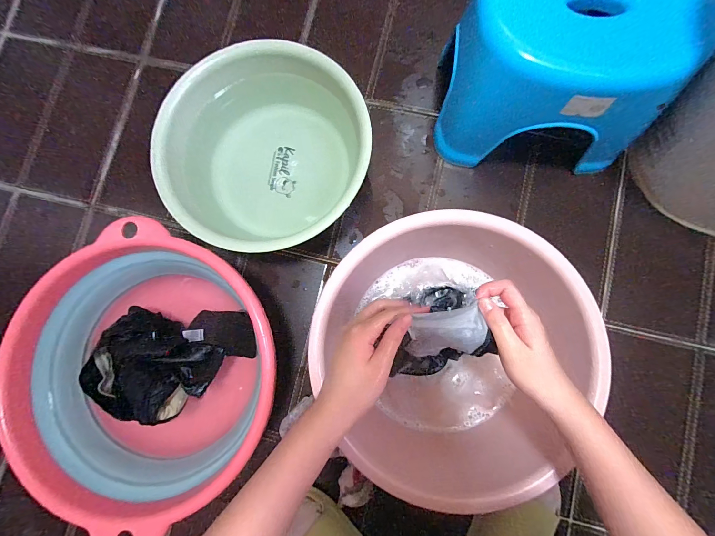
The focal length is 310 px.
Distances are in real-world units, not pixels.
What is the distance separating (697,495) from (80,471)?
89.0 cm

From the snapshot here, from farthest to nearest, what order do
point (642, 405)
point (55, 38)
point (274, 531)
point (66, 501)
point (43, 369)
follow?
point (55, 38)
point (642, 405)
point (43, 369)
point (66, 501)
point (274, 531)

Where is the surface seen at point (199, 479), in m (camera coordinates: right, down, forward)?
(-0.205, 0.275, 0.400)

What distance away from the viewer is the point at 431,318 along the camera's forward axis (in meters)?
0.293

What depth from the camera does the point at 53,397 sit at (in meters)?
0.437

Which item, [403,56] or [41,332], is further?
[403,56]

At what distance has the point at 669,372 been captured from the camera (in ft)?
1.659

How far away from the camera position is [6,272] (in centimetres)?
64.1

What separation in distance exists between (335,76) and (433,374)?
46.4cm

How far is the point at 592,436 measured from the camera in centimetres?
25.8

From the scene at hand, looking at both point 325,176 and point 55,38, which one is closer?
point 325,176

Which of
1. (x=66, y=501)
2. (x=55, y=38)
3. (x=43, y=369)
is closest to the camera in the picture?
(x=66, y=501)

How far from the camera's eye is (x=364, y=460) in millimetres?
379

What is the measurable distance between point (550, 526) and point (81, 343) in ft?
2.416

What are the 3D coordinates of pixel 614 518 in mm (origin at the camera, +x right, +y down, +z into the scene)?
(215, 209, 256)

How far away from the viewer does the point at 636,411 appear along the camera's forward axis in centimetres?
54.5

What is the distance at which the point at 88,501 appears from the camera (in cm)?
39.1

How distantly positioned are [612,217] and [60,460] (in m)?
0.905

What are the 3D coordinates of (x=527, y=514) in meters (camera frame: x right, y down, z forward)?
(0.244, 0.353, 0.441)

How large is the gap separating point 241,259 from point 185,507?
0.327m

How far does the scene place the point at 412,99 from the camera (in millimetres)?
572

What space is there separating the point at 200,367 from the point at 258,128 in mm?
392
